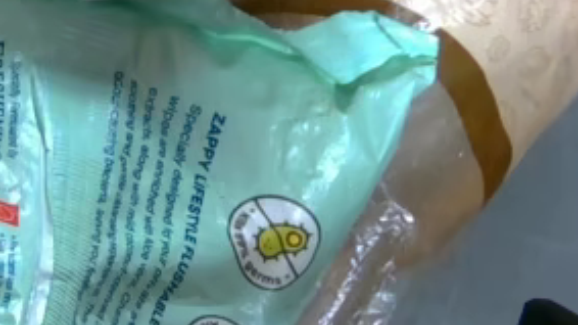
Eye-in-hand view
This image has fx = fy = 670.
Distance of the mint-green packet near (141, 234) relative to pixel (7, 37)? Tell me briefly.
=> Straight line: 0.033 m.
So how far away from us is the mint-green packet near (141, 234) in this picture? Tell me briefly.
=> Looks like 0.092 m.
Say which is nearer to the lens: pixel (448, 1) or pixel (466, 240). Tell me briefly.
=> It's pixel (448, 1).
